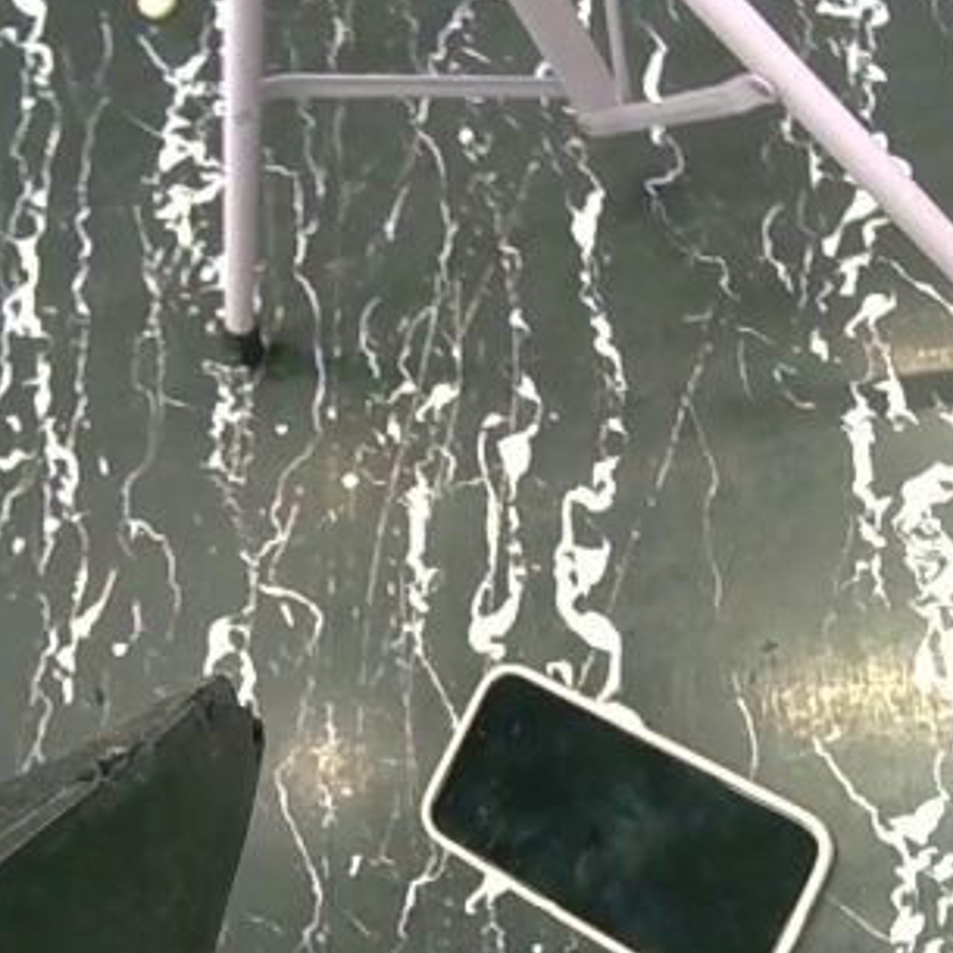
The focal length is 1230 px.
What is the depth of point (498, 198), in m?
0.559
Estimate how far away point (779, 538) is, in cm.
47.1
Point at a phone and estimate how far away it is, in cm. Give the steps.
Location: (648, 845)
Endpoints: (448, 750), (798, 931)
Size in pixels = √((798 - 448)² + (931 - 750)²) = 394 px
Real size ≈ 15.3 cm
Distance from the camera = focal length · real size / size in pixels = 1230 · 15.3 / 394 = 47.8 cm
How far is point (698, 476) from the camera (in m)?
0.489
